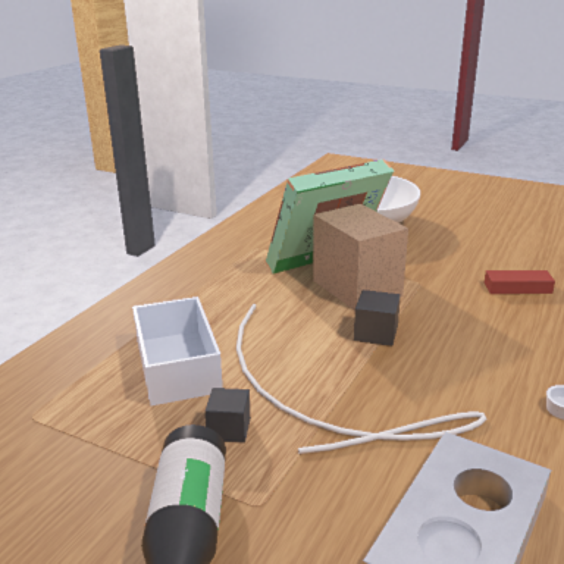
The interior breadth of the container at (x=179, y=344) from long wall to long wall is 2.3 inches.
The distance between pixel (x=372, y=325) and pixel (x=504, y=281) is 7.5 inches.
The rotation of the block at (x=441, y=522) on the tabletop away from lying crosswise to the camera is 57°.
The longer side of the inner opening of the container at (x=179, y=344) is 4.0 inches.
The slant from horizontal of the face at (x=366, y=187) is 65°.
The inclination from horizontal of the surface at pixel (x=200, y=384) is 90°.
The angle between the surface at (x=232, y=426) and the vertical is 0°.
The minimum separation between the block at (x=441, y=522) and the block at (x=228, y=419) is 5.5 inches.
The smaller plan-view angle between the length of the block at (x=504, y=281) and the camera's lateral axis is 1°.
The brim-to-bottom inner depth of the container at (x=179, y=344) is 1.5 inches.
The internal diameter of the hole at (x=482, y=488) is 1.6 inches.
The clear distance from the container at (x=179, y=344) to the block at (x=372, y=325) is 5.6 inches.
